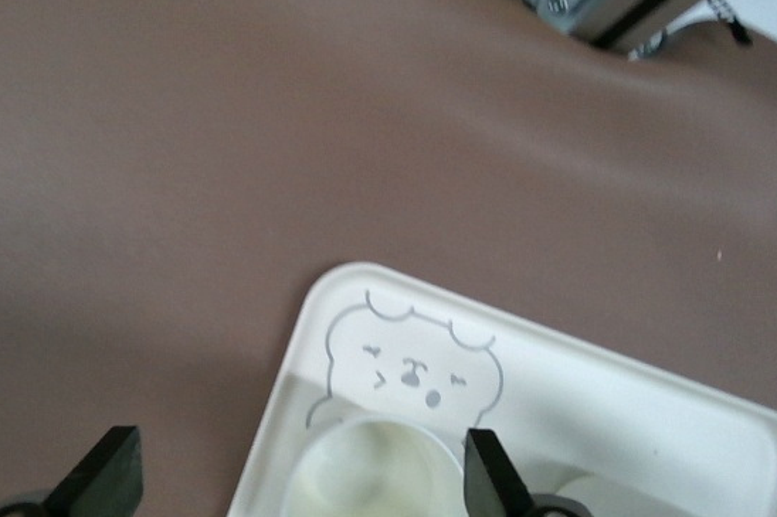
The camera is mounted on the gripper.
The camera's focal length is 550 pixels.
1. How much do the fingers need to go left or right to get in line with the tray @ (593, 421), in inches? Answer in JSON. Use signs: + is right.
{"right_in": 6.1}
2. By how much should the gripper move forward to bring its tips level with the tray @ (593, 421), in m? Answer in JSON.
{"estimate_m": 0.141}
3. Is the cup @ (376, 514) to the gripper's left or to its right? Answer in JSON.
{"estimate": "right"}
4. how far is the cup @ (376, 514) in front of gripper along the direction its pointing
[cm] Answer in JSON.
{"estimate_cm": 11.6}
